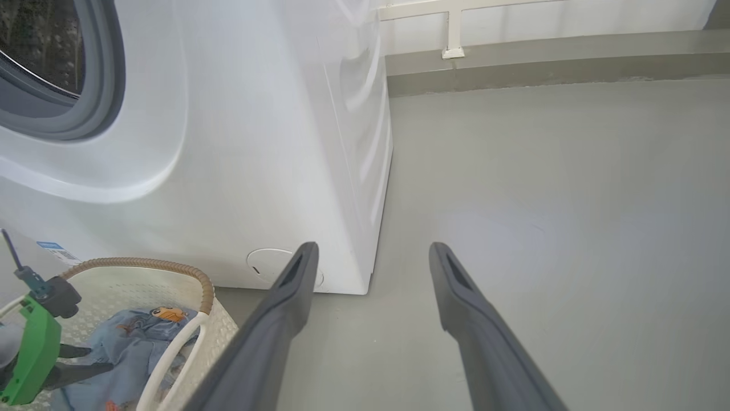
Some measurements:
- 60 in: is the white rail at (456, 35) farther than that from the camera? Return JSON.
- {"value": false}
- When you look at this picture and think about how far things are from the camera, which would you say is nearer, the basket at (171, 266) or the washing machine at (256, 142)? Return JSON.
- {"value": "washing machine"}
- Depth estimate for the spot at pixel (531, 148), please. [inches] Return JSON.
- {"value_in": 24.7}
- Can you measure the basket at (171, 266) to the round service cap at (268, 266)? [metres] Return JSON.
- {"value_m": 0.121}
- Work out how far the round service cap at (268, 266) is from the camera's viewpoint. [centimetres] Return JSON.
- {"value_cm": 37.8}
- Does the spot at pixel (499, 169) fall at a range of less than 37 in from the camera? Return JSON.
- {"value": true}
